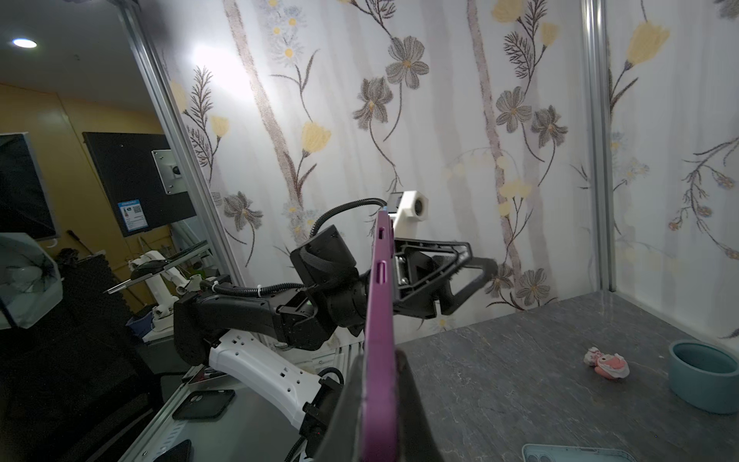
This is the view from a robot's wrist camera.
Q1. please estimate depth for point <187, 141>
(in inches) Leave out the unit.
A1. 25.0

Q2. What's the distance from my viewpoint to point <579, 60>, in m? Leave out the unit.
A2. 0.652

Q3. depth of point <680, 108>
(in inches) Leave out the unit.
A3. 20.3

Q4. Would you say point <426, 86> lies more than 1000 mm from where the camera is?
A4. no

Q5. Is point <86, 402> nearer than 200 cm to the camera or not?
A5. yes

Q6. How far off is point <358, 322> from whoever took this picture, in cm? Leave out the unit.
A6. 33.0

